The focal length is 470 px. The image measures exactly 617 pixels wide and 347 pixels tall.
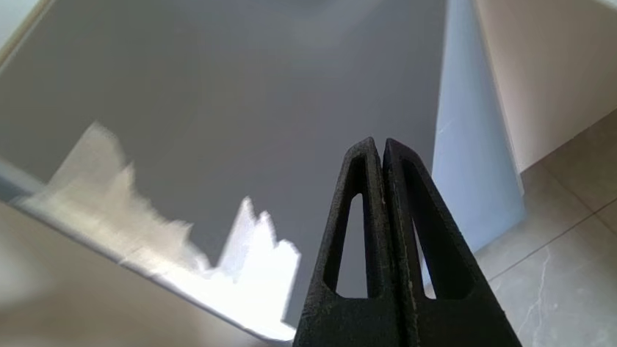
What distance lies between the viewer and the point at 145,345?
3.762 feet

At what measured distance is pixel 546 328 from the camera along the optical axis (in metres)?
1.09

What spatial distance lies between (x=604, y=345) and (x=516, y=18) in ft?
2.43

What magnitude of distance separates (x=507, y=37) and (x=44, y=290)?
101.0cm

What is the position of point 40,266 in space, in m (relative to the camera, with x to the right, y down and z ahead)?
(-0.481, 0.167, 0.887)

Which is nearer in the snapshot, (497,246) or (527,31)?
(527,31)

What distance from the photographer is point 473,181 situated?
3.400 feet

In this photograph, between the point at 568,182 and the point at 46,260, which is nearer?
the point at 46,260

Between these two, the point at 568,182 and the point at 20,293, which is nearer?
the point at 20,293

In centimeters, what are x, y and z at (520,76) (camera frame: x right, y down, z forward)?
(45.2, -20.8, 98.5)

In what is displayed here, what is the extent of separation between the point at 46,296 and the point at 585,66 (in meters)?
1.23

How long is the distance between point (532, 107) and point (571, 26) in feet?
0.65

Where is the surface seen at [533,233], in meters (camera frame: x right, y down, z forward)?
(0.595, 0.159, 1.223)

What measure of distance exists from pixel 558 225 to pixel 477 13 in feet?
2.33

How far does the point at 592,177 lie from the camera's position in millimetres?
1225

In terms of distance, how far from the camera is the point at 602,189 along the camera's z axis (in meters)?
1.19

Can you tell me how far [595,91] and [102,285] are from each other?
1.20 metres

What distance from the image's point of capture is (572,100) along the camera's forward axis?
1.10 metres

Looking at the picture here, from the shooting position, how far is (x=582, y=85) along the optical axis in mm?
1080

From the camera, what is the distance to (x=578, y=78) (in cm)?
106.5

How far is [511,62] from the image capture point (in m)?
0.95
